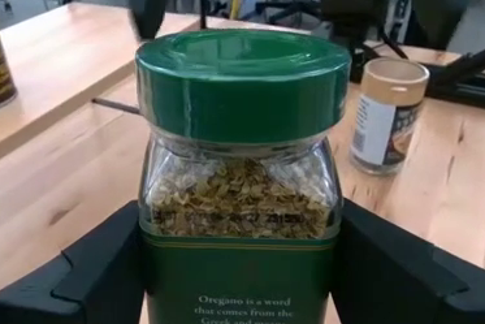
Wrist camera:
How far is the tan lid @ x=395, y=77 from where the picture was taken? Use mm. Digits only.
425
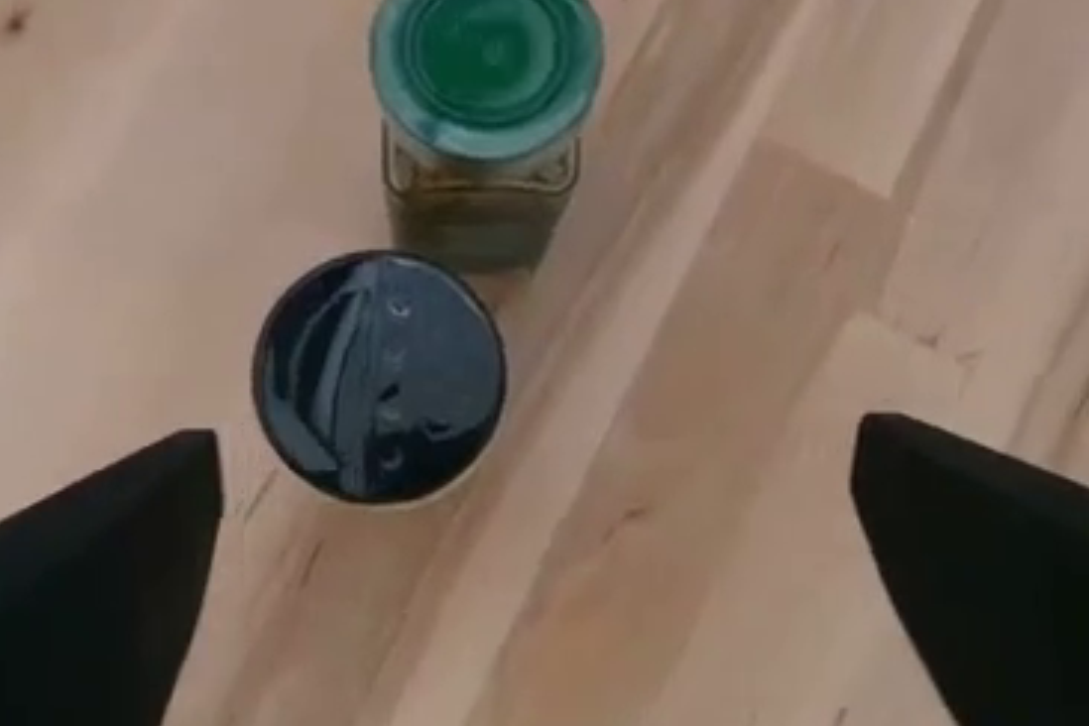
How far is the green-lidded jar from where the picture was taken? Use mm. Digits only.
183
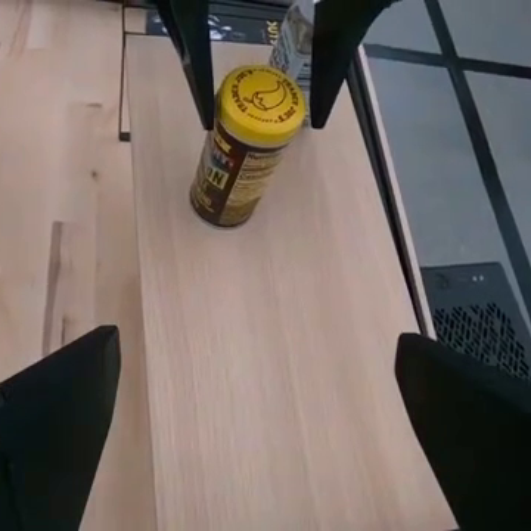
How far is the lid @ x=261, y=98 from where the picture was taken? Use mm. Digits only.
256
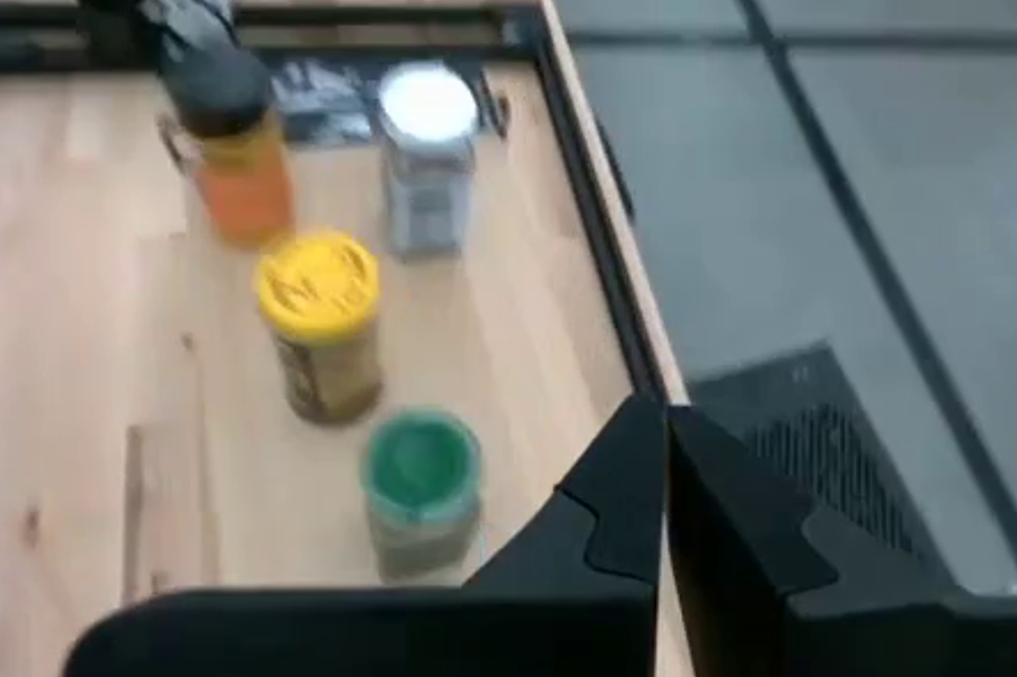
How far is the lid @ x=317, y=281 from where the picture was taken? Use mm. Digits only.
301
